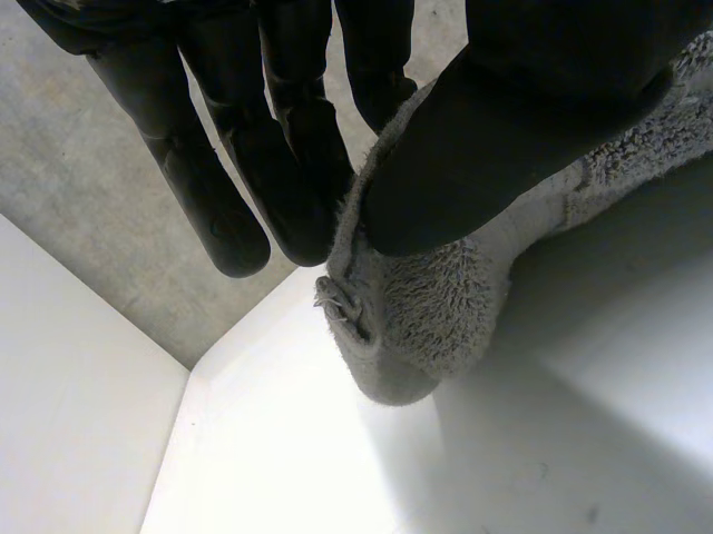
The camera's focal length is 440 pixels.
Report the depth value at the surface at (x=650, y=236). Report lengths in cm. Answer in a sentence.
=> From the viewpoint of this photo, the surface at (x=650, y=236) is 22.2 cm away.
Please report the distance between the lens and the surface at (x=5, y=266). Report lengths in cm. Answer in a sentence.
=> The camera is separated from the surface at (x=5, y=266) by 53.2 cm.
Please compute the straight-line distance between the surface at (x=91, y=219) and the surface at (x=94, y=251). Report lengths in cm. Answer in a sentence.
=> The Euclidean distance from the surface at (x=91, y=219) to the surface at (x=94, y=251) measures 4.8 cm.
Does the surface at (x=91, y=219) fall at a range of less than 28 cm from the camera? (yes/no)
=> no
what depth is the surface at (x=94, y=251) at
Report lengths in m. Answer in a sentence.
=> Looking through the camera, the surface at (x=94, y=251) is about 0.645 m away.
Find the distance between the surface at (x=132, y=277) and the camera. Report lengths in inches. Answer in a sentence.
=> From the viewpoint of this photo, the surface at (x=132, y=277) is 26.2 in away.
